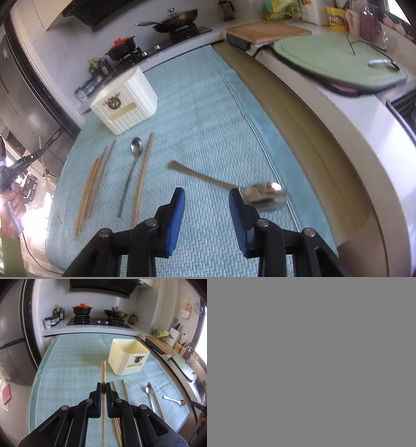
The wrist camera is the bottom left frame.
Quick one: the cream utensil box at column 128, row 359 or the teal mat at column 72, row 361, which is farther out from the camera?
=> The teal mat
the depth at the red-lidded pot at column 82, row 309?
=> 70.3 cm
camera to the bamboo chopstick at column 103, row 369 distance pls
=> 14.2 cm
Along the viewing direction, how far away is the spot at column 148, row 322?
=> 86.4 cm
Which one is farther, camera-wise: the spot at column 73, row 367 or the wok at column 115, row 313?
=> The wok at column 115, row 313
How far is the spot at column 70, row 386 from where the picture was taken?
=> 28.5 cm
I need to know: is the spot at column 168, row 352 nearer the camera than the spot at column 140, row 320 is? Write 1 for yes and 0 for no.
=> 1
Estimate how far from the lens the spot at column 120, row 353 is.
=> 30.2 cm
